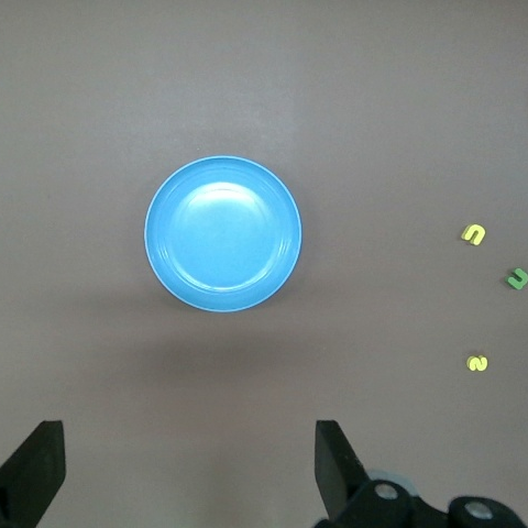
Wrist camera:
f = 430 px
**How far apart are the jaw tips and the blue plate @ (222, 233) in cm? Answer in JSON.**
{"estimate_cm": 40.6}

